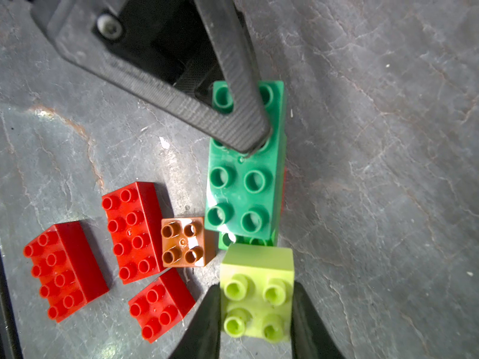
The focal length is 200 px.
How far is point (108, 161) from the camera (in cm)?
17.4
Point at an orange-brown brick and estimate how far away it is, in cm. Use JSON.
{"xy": [189, 246], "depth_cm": 14.0}
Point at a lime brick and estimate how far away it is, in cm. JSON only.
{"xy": [257, 269], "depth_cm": 8.3}
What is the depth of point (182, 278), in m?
0.159
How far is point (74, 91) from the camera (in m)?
0.183
